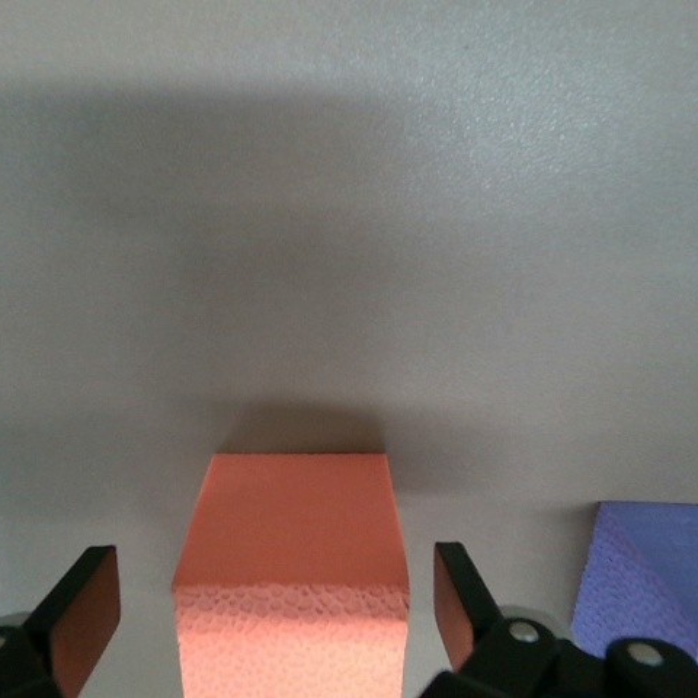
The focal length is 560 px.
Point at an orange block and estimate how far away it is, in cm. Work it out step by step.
Position in the image: (291, 585)
Edge pixels: (175, 575), (406, 575)
Span in pixels = 406 − 175 = 231 px
Actual span ≈ 5.8 cm
Depth = focal length × actual span / span in pixels = 560 × 5.8 / 231 = 14.1 cm
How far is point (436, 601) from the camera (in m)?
0.150
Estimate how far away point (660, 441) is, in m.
0.187
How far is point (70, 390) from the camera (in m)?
0.187
